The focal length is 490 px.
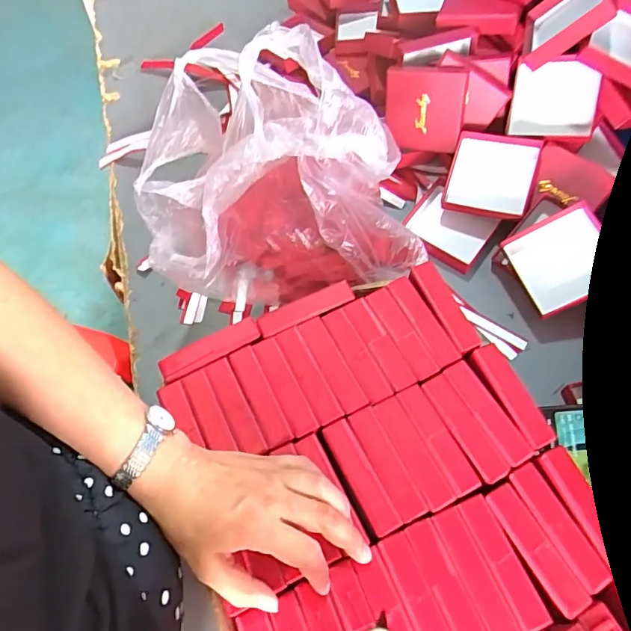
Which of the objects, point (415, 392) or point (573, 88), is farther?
point (573, 88)

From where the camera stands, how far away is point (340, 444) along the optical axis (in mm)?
393

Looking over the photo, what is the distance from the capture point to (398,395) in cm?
40.5

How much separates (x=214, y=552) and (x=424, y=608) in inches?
5.89

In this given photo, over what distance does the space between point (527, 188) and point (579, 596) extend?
416 millimetres

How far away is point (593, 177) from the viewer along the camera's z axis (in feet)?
1.817

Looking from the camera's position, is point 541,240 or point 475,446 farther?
point 541,240

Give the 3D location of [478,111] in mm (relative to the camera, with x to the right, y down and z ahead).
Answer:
(197, -245, 593)

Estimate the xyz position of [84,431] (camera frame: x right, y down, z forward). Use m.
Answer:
(-0.148, 0.074, 0.315)

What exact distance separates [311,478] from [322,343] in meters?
0.123

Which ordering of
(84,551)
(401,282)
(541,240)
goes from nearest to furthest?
1. (84,551)
2. (401,282)
3. (541,240)

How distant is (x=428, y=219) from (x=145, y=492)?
441 mm

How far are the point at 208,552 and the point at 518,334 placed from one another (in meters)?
0.377

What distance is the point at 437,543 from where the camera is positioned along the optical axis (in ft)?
1.169

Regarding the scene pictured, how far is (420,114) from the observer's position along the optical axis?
22.90 inches

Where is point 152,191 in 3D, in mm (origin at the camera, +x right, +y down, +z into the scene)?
(-131, -100, 395)

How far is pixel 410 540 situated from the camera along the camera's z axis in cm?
35.8

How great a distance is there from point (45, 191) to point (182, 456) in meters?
1.677

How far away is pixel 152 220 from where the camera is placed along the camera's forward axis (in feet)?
1.375

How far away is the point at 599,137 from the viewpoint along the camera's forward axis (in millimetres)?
593

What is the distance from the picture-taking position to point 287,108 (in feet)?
1.362

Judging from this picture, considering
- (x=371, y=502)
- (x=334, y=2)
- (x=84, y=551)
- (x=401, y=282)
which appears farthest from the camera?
(x=334, y=2)

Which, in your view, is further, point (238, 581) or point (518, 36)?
point (518, 36)
